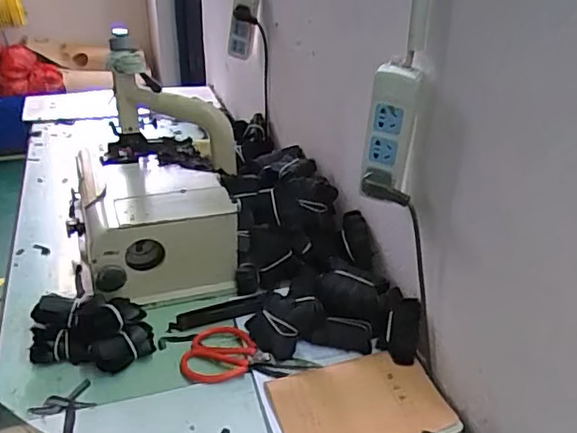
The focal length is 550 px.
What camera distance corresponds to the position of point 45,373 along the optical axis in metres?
0.73

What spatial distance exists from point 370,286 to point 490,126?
297 millimetres

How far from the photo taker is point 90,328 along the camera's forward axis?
747mm

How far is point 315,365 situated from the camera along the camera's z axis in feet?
2.41

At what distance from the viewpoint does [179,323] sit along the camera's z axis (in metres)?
0.82

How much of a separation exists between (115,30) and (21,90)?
6.357 ft

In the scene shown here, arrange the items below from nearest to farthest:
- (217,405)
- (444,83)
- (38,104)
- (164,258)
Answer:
(444,83), (217,405), (164,258), (38,104)

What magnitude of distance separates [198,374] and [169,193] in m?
0.30

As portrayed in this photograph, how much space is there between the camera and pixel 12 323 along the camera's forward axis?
31.99 inches

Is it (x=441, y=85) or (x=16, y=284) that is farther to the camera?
(x=16, y=284)

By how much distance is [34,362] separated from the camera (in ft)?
2.42

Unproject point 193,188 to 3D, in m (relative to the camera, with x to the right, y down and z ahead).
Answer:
(-0.156, -0.045, 0.908)

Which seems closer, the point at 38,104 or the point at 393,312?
the point at 393,312

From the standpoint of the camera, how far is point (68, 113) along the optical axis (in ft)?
4.81

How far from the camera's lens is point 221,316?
824 millimetres

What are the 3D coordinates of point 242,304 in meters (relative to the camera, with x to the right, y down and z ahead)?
(-0.070, 0.132, 0.837)

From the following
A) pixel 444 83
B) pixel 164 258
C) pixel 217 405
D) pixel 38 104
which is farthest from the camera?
pixel 38 104

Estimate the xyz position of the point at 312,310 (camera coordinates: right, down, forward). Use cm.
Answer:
(3.3, 13.0, 76.3)

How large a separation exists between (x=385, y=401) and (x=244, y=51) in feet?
2.71

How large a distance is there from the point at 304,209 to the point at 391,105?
29.0 centimetres

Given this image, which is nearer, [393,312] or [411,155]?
[411,155]

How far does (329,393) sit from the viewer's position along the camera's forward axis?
69.3 cm

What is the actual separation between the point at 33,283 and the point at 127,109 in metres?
0.33
